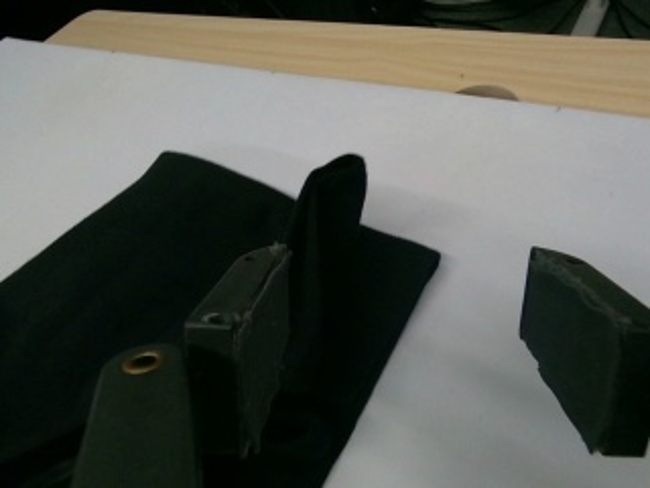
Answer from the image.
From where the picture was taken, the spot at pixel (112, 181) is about 0.305 m away.
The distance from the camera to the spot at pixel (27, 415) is 0.207 m.
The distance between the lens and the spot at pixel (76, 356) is 0.220 m.
